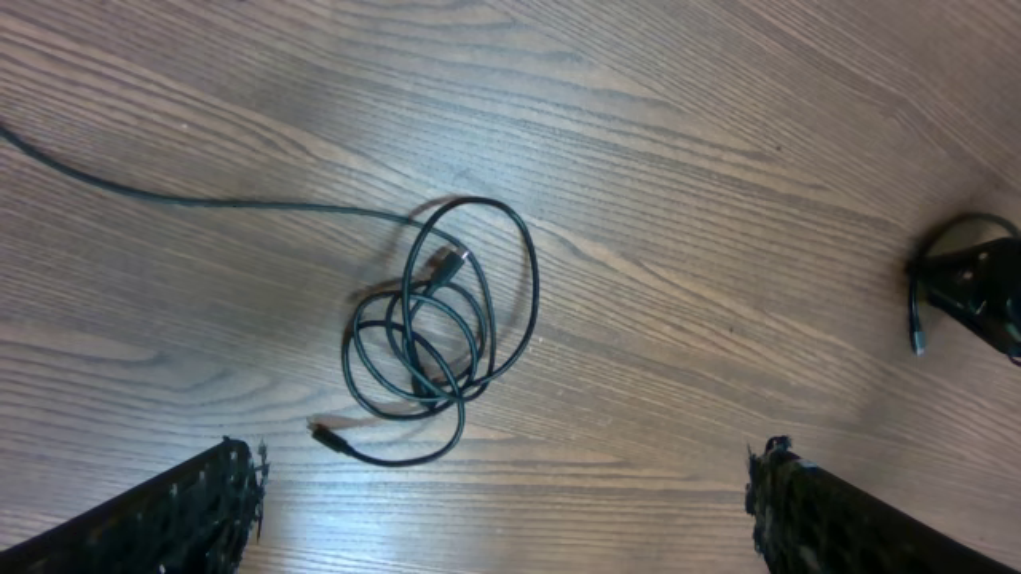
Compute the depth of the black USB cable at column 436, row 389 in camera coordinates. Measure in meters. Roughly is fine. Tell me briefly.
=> The camera is 0.36 metres from the black USB cable at column 436, row 389.
